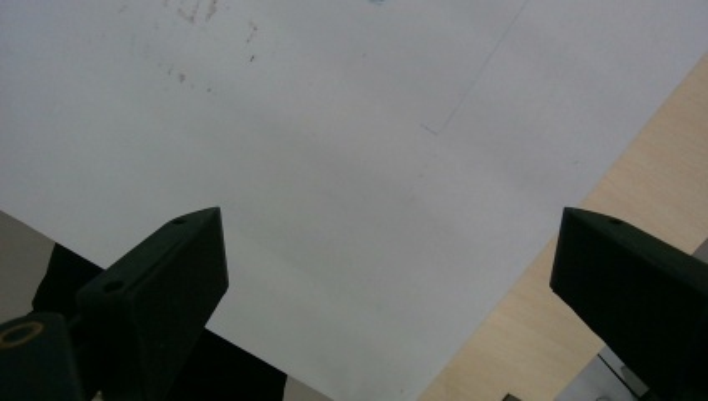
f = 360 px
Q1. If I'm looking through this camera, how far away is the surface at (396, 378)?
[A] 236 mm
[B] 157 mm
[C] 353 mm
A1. [C]

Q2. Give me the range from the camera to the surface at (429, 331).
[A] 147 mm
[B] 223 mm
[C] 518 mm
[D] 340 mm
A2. [D]

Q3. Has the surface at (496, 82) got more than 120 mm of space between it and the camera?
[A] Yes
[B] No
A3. [A]

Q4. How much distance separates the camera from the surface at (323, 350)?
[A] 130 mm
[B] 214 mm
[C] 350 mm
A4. [C]

